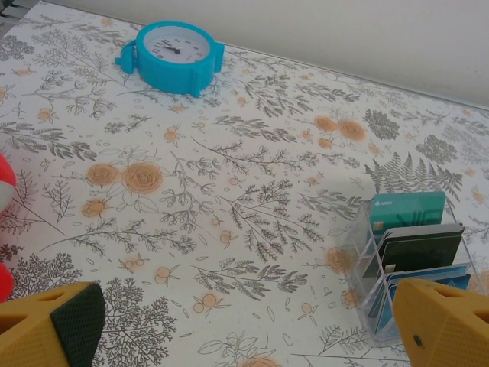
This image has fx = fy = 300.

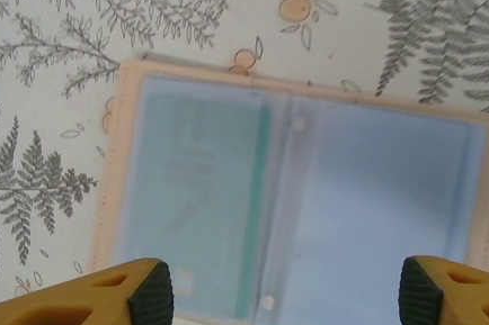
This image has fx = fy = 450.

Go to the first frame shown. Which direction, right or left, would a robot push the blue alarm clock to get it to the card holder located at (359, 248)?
Right
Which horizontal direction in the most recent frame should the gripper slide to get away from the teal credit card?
Right
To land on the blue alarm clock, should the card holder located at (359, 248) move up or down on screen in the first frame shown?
Up
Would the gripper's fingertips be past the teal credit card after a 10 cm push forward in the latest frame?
Yes
